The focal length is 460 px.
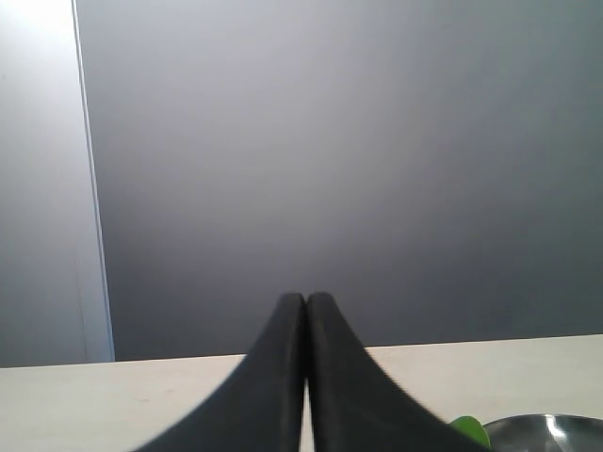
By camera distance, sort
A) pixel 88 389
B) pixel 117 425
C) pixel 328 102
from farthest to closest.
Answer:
pixel 328 102, pixel 88 389, pixel 117 425

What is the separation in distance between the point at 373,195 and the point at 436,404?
0.33 meters

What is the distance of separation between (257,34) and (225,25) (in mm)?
45

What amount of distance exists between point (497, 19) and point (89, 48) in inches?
22.67

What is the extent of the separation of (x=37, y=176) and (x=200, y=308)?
0.31 metres

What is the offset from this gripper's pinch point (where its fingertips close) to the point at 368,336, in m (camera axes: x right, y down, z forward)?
(0.112, 0.185, 0.646)

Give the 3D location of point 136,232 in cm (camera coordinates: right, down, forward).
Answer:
(-24.7, 4.1, 70.4)

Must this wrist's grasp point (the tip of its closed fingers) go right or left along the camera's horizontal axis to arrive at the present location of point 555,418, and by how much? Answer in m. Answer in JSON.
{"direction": "right", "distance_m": 0.201}

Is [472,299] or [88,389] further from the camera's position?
[472,299]

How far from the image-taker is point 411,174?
711 millimetres

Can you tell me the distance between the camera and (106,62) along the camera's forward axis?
0.65 m

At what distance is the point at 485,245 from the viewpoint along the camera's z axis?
741 mm

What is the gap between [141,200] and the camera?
2.282ft

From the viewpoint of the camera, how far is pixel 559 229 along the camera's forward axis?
0.74 m

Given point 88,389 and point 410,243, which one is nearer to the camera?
point 88,389

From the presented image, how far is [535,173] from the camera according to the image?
2.368 feet

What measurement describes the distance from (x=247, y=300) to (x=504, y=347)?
374 millimetres

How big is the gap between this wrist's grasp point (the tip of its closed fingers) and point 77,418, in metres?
0.43

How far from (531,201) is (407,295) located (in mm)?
243

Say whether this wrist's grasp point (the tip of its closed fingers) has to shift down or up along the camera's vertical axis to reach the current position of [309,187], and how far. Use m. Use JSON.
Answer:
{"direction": "up", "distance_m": 0.058}

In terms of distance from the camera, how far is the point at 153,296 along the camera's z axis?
2.392ft

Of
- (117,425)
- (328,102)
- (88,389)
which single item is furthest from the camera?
(328,102)

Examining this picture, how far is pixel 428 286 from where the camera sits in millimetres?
751

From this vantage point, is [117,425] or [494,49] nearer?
[117,425]

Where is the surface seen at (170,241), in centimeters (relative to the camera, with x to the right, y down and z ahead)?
(-19.9, 5.6, 71.2)

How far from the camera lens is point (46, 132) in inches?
26.09

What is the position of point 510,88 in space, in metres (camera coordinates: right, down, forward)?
(0.312, -0.174, 0.693)
